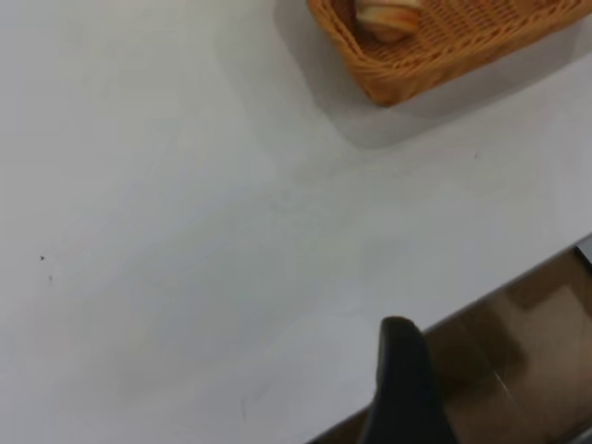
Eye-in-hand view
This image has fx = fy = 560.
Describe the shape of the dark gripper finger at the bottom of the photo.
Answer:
It is long and narrow with a rounded tip.
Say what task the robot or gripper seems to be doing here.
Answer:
Unclear; perhaps moving something to or from the basket.
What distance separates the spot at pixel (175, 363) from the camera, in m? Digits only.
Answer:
0.373
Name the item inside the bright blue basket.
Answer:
The basket is orange-brown, not blue; it holds a tan, rounded item.
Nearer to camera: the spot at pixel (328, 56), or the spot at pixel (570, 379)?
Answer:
spot at pixel (328, 56)
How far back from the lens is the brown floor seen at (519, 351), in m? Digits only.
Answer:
1.058
